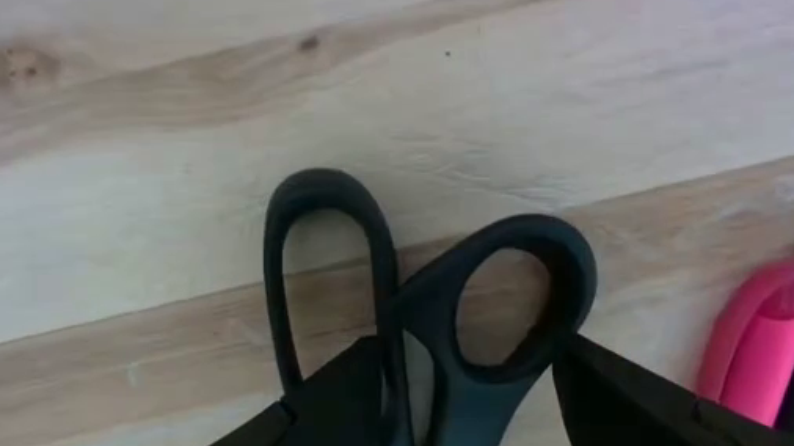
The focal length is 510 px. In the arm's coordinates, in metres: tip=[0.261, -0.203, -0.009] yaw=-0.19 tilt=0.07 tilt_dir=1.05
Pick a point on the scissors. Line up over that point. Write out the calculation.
Scissors: at (422, 310)
Spot straight below the gripper: (465, 350)
Gap right in the image ≈ -0.010 m
Gap up in the image ≈ 0.012 m
Image right, in the arm's axes = (cos(yaw), sin(yaw)) = (cos(-0.19), sin(-0.19)) = (0.982, -0.189)
Image up, in the arm's axes = (-sin(yaw), cos(yaw)) = (0.189, 0.982)
Move = gap right × image right + gap up × image up = -0.010 × (0.982, -0.189) + 0.012 × (0.189, 0.982) = (-0.008, 0.014) m
Goal = tip + move = (0.261, -0.203) + (-0.008, 0.014) = (0.253, -0.189) m
Length of the move = √((-0.008)² + 0.014²) = 0.016 m
Lined up to begin with (within 0.02 m)? 0.016 < 0.02, so yes
